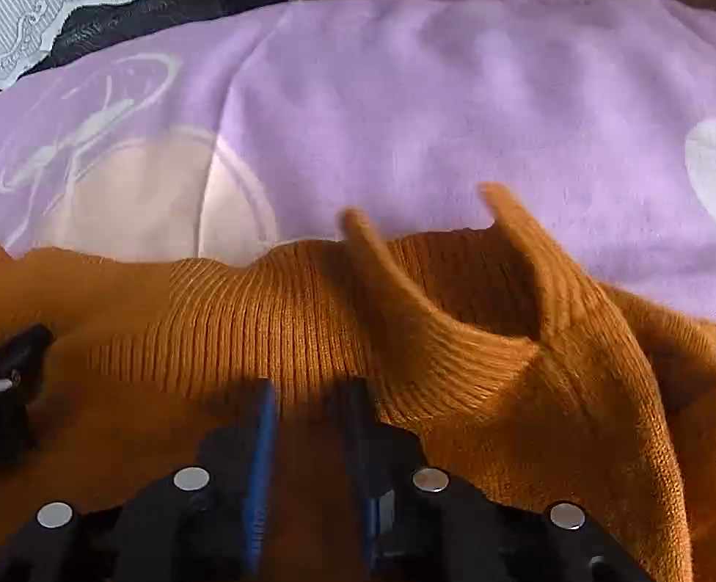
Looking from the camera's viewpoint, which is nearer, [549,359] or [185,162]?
[549,359]

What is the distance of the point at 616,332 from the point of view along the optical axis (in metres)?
0.091

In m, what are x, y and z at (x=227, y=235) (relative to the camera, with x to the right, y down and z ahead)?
(-0.048, -0.020, 0.160)

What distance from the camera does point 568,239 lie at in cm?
12.6

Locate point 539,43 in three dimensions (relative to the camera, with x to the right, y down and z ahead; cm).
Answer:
(7.9, -10.3, 16.0)

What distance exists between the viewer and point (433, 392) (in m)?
0.102

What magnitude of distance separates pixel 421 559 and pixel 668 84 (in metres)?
0.180

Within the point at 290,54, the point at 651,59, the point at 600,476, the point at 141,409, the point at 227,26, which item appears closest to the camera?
the point at 600,476

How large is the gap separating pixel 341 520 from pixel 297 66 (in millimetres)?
189

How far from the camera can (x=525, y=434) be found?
9.9cm

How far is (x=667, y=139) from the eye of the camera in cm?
12.9

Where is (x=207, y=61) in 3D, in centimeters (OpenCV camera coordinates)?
(-8.2, -13.0, 22.2)

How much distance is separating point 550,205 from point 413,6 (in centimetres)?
16.2

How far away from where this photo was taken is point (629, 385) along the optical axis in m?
0.087

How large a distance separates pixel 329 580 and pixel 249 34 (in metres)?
0.270

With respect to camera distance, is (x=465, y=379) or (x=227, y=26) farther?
(x=227, y=26)

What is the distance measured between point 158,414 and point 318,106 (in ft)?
0.435

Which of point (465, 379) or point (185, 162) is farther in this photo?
point (185, 162)

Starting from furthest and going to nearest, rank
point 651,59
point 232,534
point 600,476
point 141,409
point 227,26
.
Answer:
point 227,26 > point 651,59 > point 141,409 > point 600,476 > point 232,534

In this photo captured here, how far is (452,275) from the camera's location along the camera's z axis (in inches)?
4.48

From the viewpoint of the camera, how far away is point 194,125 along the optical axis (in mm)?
192

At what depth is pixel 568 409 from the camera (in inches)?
3.68

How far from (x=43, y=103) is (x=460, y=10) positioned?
1.079 feet
